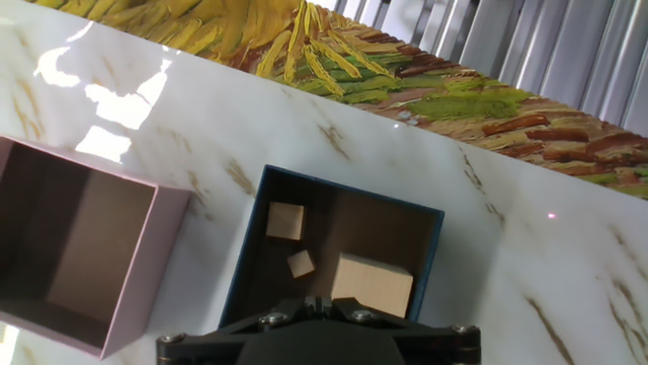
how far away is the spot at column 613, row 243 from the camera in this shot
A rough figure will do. 41 centimetres.
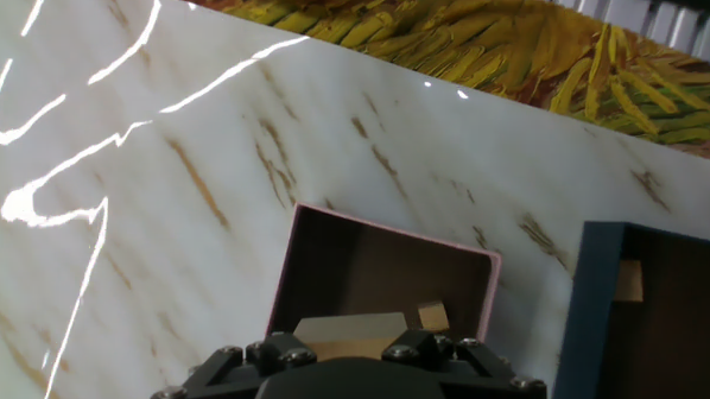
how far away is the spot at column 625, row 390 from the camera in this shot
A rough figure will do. 42 centimetres.
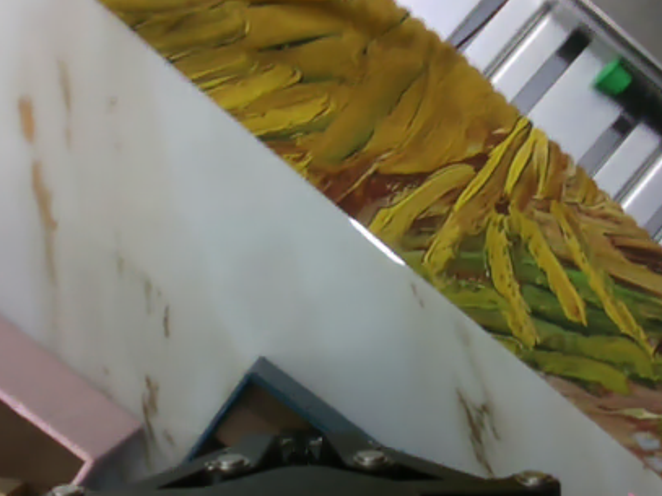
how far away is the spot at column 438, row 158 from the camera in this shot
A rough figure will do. 30 centimetres.
